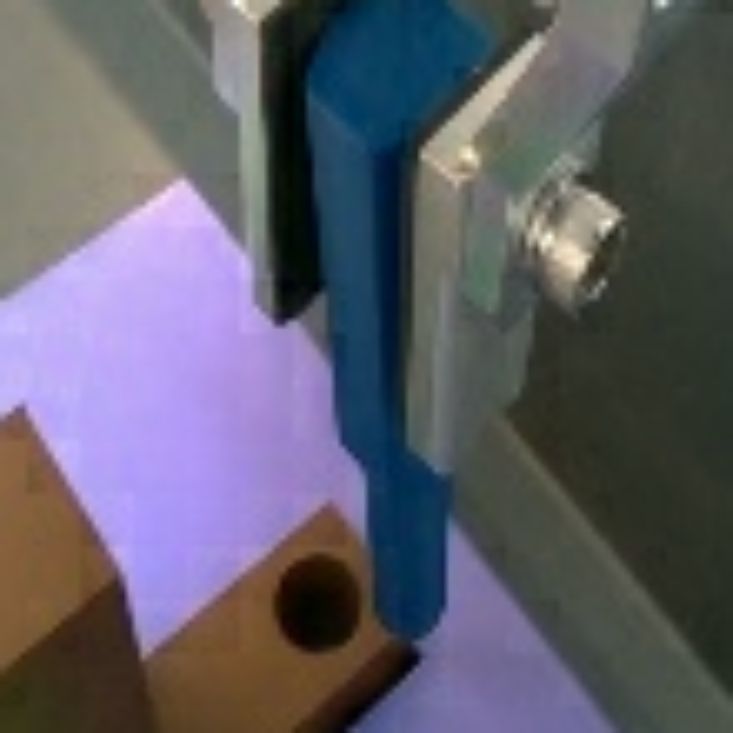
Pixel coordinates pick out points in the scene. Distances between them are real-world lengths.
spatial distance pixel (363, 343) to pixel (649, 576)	177 millimeters
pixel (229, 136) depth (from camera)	394 millimeters
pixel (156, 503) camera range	247 millimeters
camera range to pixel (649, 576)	298 millimeters
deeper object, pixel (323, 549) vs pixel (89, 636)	pixel (323, 549)
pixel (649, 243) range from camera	281 millimeters
